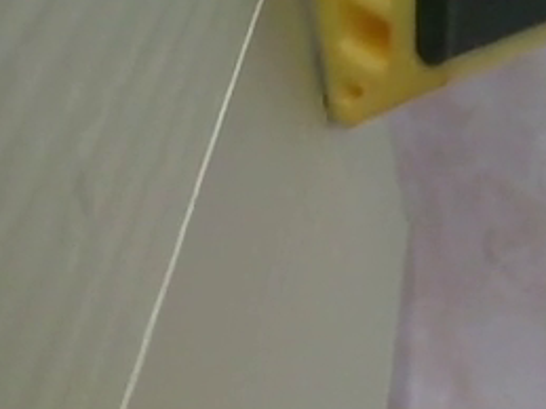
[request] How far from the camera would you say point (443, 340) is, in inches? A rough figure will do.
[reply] 10 inches
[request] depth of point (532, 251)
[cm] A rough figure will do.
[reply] 29 centimetres
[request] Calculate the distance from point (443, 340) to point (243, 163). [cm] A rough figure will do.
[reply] 16 centimetres
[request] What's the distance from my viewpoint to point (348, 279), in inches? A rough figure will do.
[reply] 7 inches
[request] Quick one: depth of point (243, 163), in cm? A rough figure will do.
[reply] 11 centimetres
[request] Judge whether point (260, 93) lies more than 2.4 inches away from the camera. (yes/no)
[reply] yes
